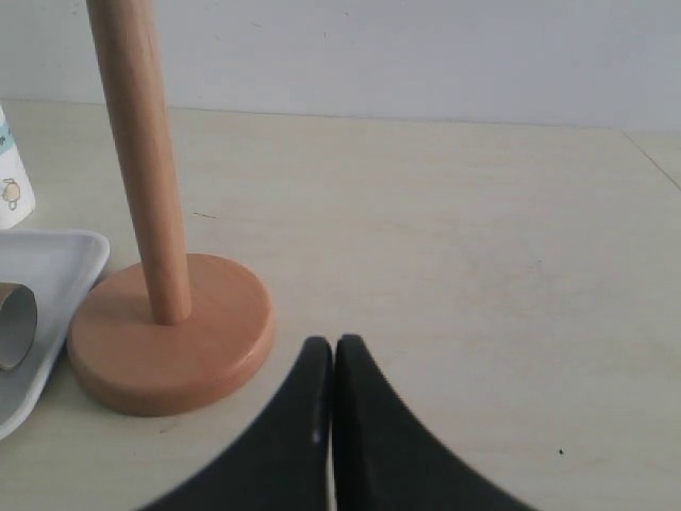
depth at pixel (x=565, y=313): 387mm
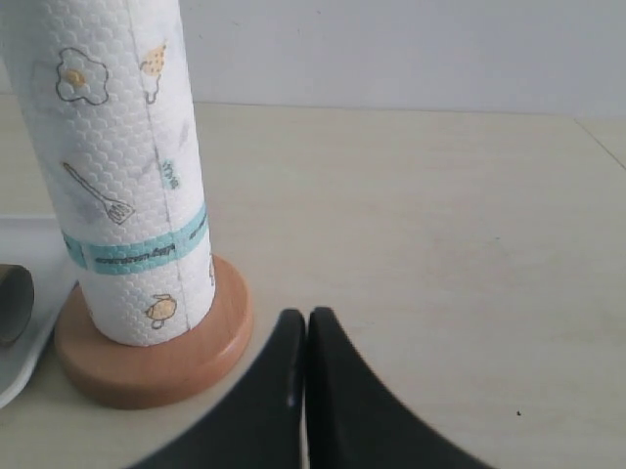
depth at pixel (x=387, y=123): 633mm
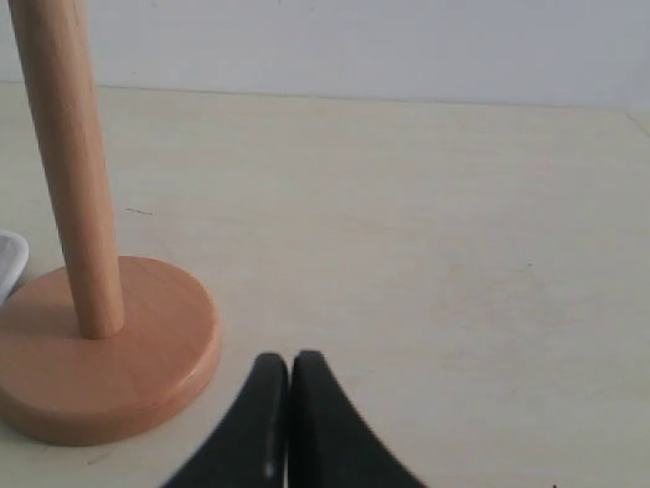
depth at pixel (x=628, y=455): 321mm
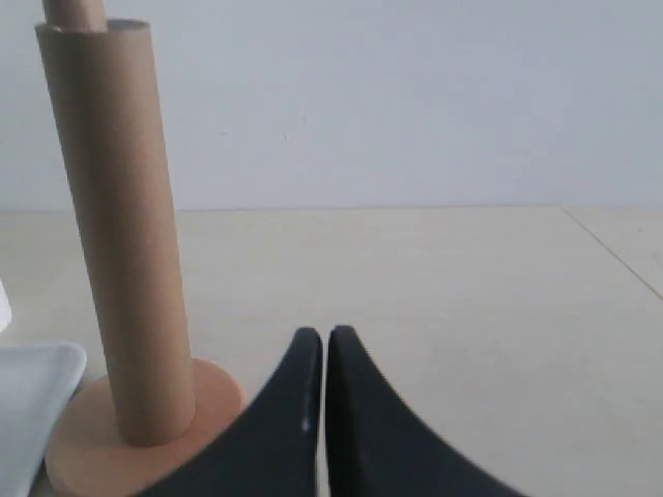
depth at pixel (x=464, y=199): 696mm
